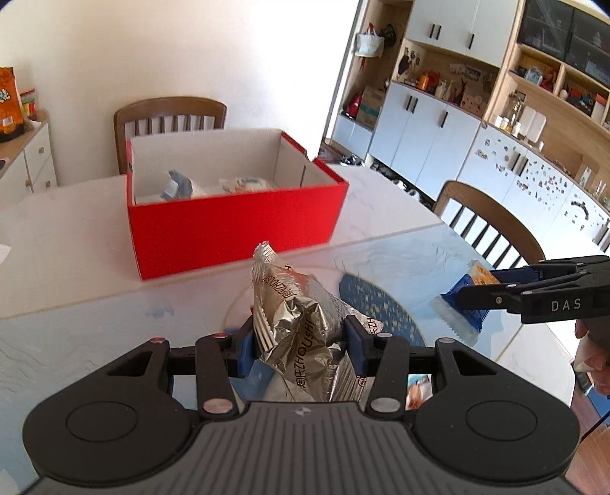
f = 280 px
**what is distance of the marble table @ (76,236) to the camera
Measure in mm. A rough figure will do.**
330

**The marble table @ (76,236) and the open red box @ (236,225): distance (mm)? A rough figure will do.**
261

**The open red box @ (236,225) or the crumpled silver foil packet @ (301,324), which one's closer?**
crumpled silver foil packet

**Tell which is farther away: the point at (316,387) or the point at (263,149).**
point at (263,149)

**Please compare the point at (108,133) and the point at (80,345) and say which is nearer to the camera.**
point at (80,345)

